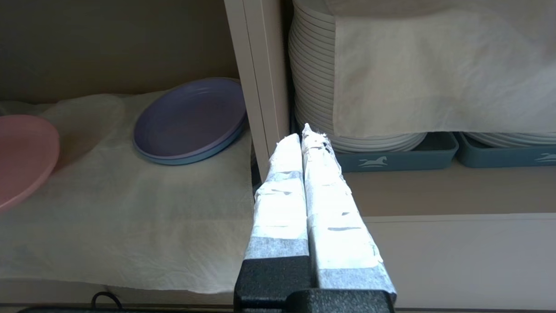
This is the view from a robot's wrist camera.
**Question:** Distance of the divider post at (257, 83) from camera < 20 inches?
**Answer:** yes

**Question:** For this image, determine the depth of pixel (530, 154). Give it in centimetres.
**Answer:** 40.2 centimetres

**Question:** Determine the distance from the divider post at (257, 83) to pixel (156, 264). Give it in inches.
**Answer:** 14.3 inches

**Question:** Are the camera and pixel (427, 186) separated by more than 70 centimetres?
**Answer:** no

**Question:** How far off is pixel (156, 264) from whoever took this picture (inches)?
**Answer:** 18.5 inches

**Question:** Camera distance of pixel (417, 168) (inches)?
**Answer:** 16.9 inches

